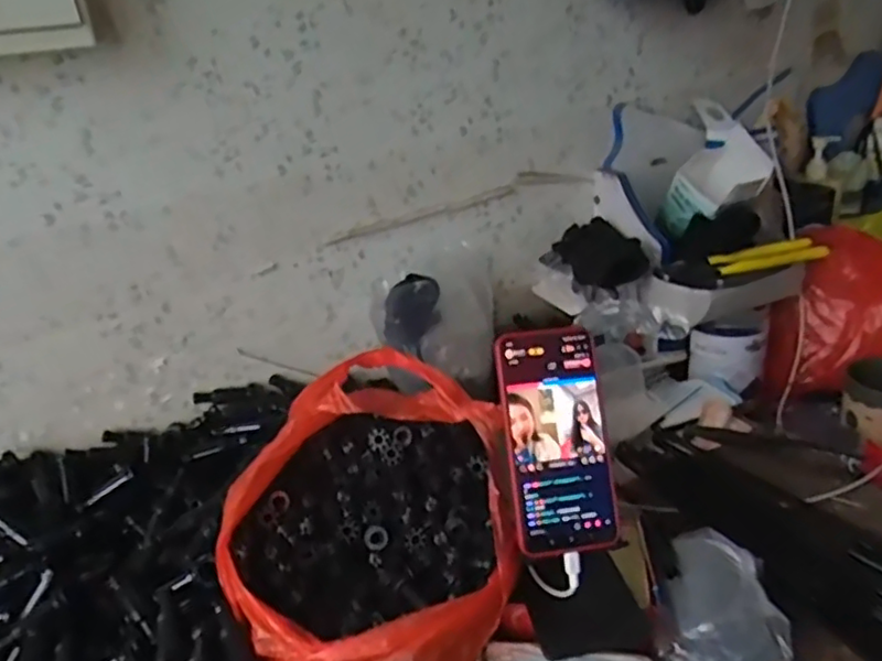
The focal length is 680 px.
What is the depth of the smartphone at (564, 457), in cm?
50.7
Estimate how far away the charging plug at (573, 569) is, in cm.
49.8
